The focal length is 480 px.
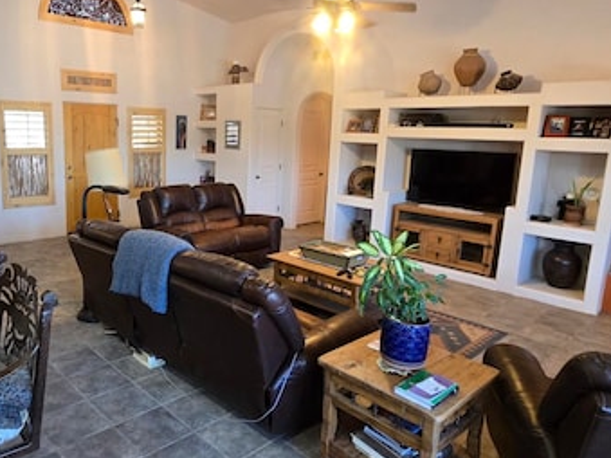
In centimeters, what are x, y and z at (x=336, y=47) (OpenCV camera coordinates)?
(34, -238, 637)

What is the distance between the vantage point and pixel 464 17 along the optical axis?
5.53 meters

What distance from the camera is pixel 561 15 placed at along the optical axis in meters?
5.05

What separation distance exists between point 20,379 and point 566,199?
16.6 ft

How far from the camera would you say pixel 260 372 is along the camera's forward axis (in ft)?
7.35

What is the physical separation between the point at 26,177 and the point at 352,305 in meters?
4.66

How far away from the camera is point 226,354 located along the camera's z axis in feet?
7.72

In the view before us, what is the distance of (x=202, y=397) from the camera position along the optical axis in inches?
107

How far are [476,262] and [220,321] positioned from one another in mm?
3828

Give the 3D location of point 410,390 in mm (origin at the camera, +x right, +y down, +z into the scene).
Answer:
(362, 600, 1935)

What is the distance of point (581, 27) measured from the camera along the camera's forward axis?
4.98 metres

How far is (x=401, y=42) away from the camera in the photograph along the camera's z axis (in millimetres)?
5935

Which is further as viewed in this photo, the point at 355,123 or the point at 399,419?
the point at 355,123

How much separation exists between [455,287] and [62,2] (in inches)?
232

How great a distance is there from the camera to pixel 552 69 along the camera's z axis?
513cm

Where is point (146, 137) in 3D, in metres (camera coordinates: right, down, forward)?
(-2.49, -1.42, 7.00)

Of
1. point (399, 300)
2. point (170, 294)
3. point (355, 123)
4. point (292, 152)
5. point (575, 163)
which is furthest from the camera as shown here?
point (292, 152)

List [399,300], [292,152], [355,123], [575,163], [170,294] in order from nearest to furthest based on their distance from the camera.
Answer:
[399,300] < [170,294] < [575,163] < [355,123] < [292,152]

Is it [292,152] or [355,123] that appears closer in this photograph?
[355,123]

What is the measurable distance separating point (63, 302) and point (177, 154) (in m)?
4.06

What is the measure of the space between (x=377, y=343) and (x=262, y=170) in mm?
5239

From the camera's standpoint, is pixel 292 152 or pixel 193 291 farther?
pixel 292 152

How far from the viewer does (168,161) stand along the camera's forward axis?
7369mm
